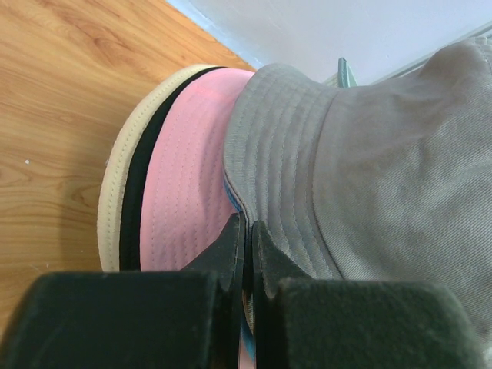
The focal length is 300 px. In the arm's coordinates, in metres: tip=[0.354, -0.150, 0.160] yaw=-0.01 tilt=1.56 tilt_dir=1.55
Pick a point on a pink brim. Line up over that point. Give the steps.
Pink brim: pixel (187, 207)
Where the gripper would land: (92, 290)
Gap right in the image ≈ -0.019 m (as if seen from straight overhead; perspective puts the point's pixel right of the landing spot)
Gap up in the image ≈ 0.012 m
Image right, in the arm's axes = (cos(yaw), sin(yaw)) = (cos(-0.01), sin(-0.01)) = (1.000, -0.010)
Image up, in the arm's axes = (-sin(yaw), cos(yaw)) = (0.010, 1.000)
Move = gap right * image right + gap up * image up = -0.019 * (1.000, -0.010) + 0.012 * (0.010, 1.000) = (-0.019, 0.012) m
New position = tip + move = (0.354, -0.150) + (-0.019, 0.012) = (0.335, -0.138) m
Length of the move = sqrt((-0.019)^2 + 0.012^2) = 0.022 m
Lined up before moving (within 0.02 m)? 0.022 >= 0.02, so no
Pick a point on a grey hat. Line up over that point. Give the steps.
Grey hat: pixel (366, 180)
Where the gripper would land: (92, 290)
Gap right in the image ≈ 0.019 m
Gap up in the image ≈ 0.012 m
Image right, in the arm's axes = (cos(yaw), sin(yaw)) = (cos(-0.01), sin(-0.01)) = (1.000, -0.010)
Image up, in the arm's axes = (-sin(yaw), cos(yaw)) = (0.010, 1.000)
Move = gap right * image right + gap up * image up = 0.019 * (1.000, -0.010) + 0.012 * (0.010, 1.000) = (0.019, 0.012) m
New position = tip + move = (0.354, -0.150) + (0.019, 0.012) = (0.373, -0.138) m
Length of the move = sqrt(0.019^2 + 0.012^2) = 0.022 m
Lined up before moving (within 0.02 m)? 0.022 >= 0.02, so no
